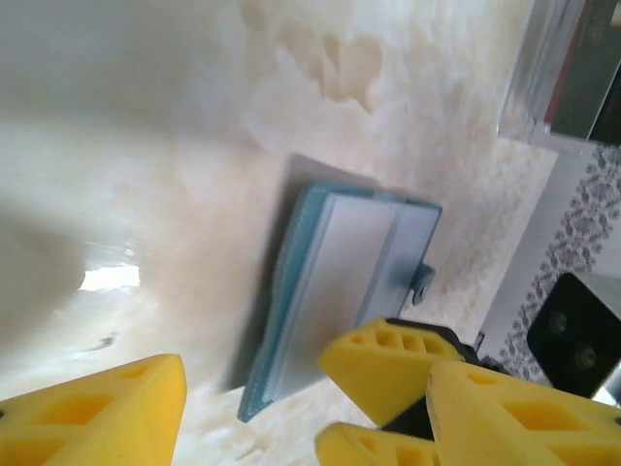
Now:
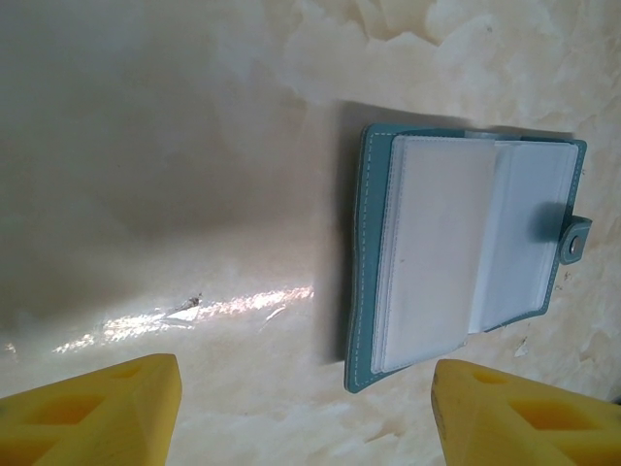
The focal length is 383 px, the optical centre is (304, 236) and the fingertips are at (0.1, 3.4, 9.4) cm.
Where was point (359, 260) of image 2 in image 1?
[275, 301]
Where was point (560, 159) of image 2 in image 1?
[426, 220]
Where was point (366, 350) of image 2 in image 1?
[263, 383]
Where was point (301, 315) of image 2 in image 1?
[207, 350]
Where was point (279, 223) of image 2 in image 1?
[209, 261]
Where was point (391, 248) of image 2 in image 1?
[303, 291]
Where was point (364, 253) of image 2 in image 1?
[281, 295]
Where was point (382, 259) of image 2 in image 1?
[293, 301]
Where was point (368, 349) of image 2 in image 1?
[264, 381]
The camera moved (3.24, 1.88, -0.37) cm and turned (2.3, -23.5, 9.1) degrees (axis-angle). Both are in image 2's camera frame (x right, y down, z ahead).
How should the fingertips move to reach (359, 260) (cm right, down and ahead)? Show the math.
Same point in image 1: (275, 301)
Lens distortion: small
With the camera's turn undone = (275, 301) rotated by (-2.3, 23.5, -9.1) degrees = (450, 312)
Parallax in x = 450 - 359 = 91 px
Pixels from centre = 450 - 304 = 146 px
Depth = (focal length · move right - pixels from centre · move ahead) / parallax = (383 · 3.24 - 146 · (-0.37)) / 91 = (1240.92 - (-54.02)) / 91 = 1294.94 / 91 = 14.2 cm
Right of the camera = (x - centre x) · depth / focal length = (359 - 304) · 14.2 / 383 = 2.0 cm
Down from the camera = (y - centre y) · depth / focal length = (260 - 236) · 14.2 / 383 = 0.9 cm
Offset = (right, down, depth) - fingertips = (2.0, 0.9, 14.2) - (0.1, 3.4, 9.4) = (1.9, -2.5, 4.8) cm
Would the fingertips close on that exact spot? no
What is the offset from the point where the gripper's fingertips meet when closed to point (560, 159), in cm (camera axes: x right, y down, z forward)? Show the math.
Same point in image 1: (426, 220)
Lens distortion: small
With the camera's turn undone = (426, 220) rotated by (-2.3, 23.5, -9.1) degrees = (633, 195)
Parallax in x = 633 - 560 = 73 px
Pixels from centre = 633 - 304 = 329 px
Depth = (focal length · move right - pixels from centre · move ahead) / parallax = (383 · 3.24 - 329 · (-0.37)) / 73 = (1240.92 - (-121.73)) / 73 = 1362.65 / 73 = 18.7 cm
Right of the camera ≈ 12.7 cm
Down from the camera ≈ -3.8 cm
Offset = (right, down, depth) - fingertips = (12.7, -3.8, 18.7) - (0.1, 3.4, 9.4) = (12.6, -7.2, 9.3) cm
Would the fingertips close on that exact spot? no
